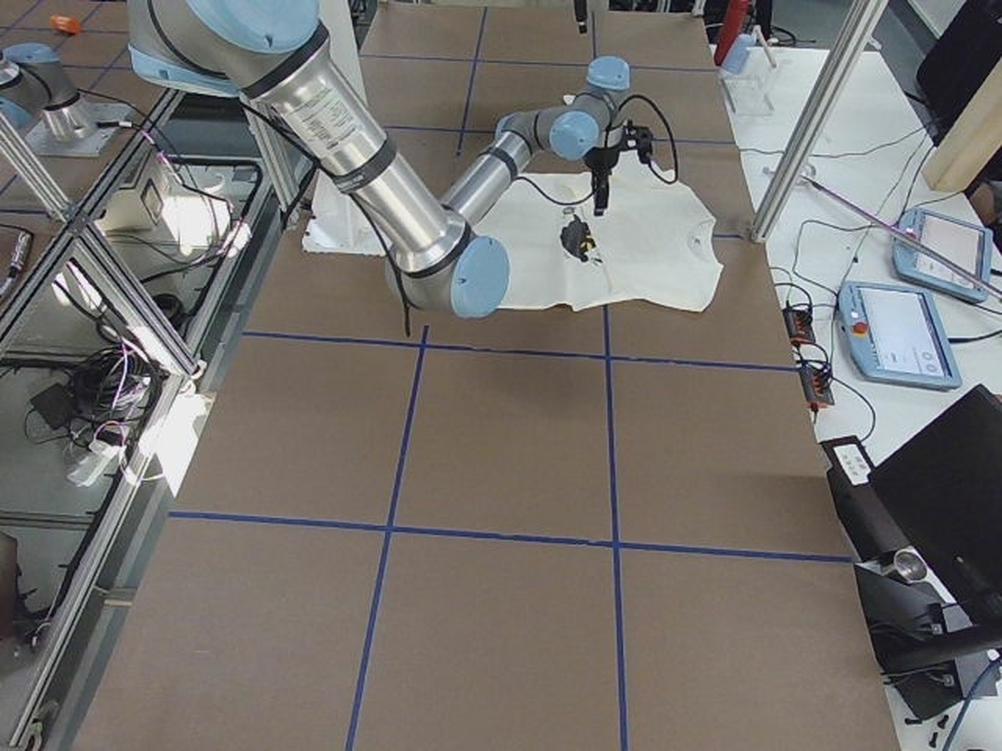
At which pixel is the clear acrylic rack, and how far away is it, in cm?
(747, 75), 195.5 cm
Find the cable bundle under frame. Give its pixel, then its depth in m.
(99, 404), 1.956 m
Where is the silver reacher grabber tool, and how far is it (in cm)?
(897, 232), 158.2 cm
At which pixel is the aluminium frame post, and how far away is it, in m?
(861, 25), 1.010 m
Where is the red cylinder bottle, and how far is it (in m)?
(731, 25), 2.005 m
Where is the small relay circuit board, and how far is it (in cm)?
(799, 323), 137.3 cm
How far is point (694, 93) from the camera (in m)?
1.849
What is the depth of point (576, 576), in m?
0.975
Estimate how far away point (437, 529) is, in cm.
102.1
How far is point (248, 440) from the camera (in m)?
1.118
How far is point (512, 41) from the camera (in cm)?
201.6
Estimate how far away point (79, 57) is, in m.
1.978
